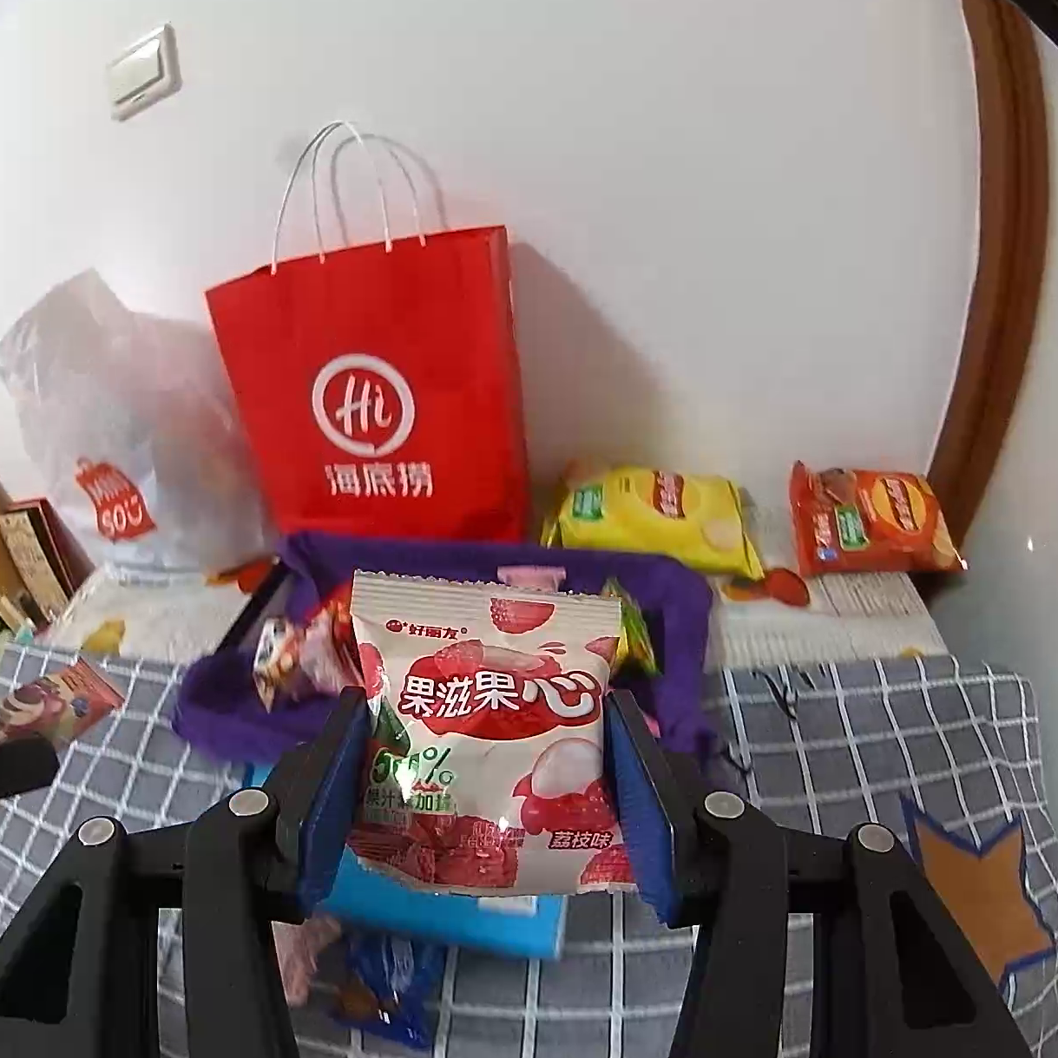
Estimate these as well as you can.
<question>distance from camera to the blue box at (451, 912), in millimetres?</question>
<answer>Roughly 199 millimetres.</answer>
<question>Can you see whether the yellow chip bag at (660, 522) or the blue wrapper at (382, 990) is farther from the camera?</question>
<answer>It would be the yellow chip bag.</answer>
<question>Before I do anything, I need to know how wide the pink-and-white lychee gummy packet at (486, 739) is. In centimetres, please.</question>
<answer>Probably around 4.7 centimetres.</answer>
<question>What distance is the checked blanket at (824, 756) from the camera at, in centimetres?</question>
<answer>It's 28.1 centimetres away.</answer>
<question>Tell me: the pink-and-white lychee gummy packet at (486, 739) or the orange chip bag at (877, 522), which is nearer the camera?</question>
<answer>The pink-and-white lychee gummy packet is closer.</answer>
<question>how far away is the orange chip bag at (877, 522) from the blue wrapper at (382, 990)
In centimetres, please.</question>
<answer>approx 52.2 centimetres</answer>
